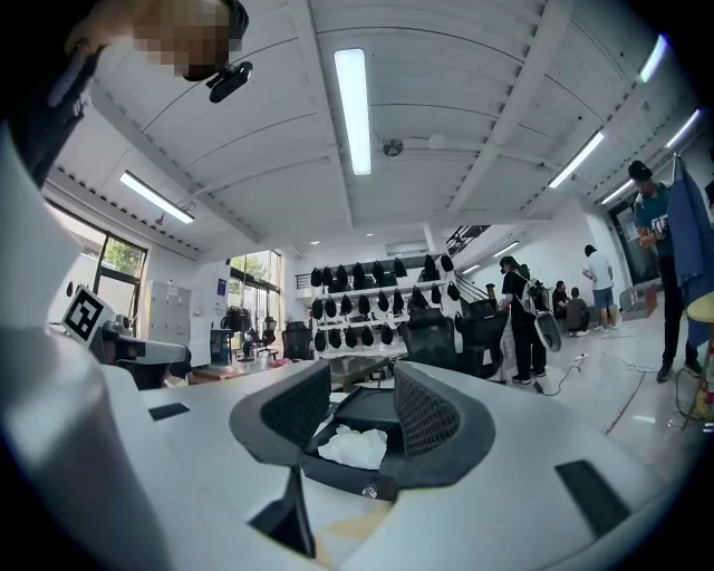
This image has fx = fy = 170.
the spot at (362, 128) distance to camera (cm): 113
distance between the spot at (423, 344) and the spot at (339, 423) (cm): 137
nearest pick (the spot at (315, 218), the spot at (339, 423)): spot at (339, 423)
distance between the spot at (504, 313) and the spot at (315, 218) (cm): 309
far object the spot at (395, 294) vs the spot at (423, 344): spot at (395, 294)
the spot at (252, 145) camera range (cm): 136
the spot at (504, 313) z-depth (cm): 132
